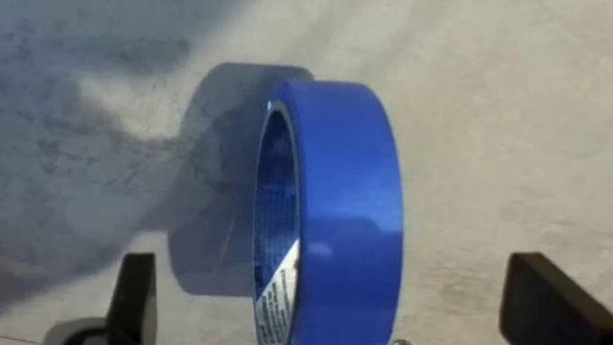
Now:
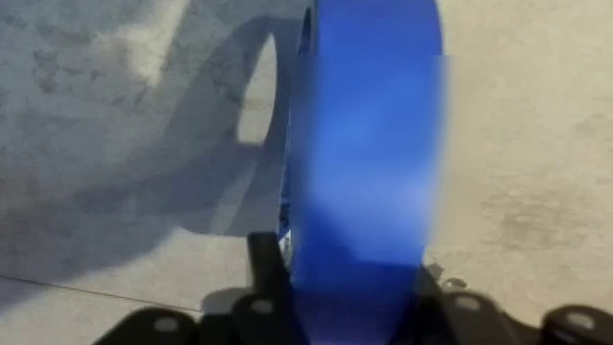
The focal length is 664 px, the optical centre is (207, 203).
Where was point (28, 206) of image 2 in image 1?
[25, 272]
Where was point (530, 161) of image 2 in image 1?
[462, 238]
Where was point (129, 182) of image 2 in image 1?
[117, 252]
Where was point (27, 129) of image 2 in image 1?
[29, 205]
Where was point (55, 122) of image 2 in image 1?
[54, 200]
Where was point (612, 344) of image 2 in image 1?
on the gripper
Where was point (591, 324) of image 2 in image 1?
on the gripper
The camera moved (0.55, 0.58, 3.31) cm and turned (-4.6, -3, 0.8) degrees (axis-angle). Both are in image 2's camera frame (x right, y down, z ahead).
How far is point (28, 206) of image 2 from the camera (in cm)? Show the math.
Same point in image 1: (25, 272)
Lens distortion: small
Corrected for the turn = (25, 272) rotated by (4.6, 3, -0.8) degrees = (63, 220)
Shift in x = 63 − 28 = 35 px
Pixels from centre = 63 − 207 = -144 px
Depth = (focal length × move right − pixels from centre × move ahead) / shift = (664 × 0.55 − (-144) × 3.31) / 35 = (365.2 − (-476.64)) / 35 = 841.84 / 35 = 24.1 cm
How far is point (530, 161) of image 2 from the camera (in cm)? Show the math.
Same point in image 1: (462, 238)
Lens distortion: small
Corrected for the turn = (462, 238) rotated by (4.6, 3, -0.8) degrees = (503, 181)
Shift in x = 503 − 530 = -27 px
Pixels from centre = 503 − 207 = 296 px
Depth = (focal length × move right − pixels from centre × move ahead) / shift = (664 × 0.55 − 296 × 3.31) / (-27) = (365.2 − 979.76) / (-27) = -614.56 / (-27) = 22.8 cm
